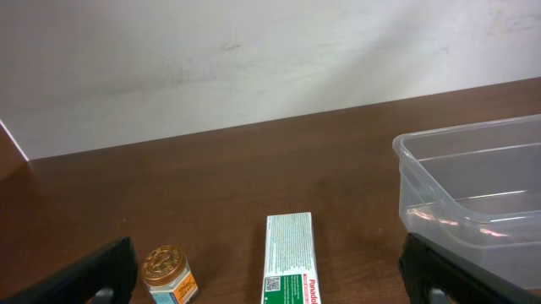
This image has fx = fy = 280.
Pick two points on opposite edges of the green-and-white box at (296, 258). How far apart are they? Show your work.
Real size ≈ 4.8 cm
Edge pixels: (265, 258), (314, 258)
Size in the image = 314 − 265 = 49 px
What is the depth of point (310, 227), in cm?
29.3
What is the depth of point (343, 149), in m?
0.479
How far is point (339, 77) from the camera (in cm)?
59.5
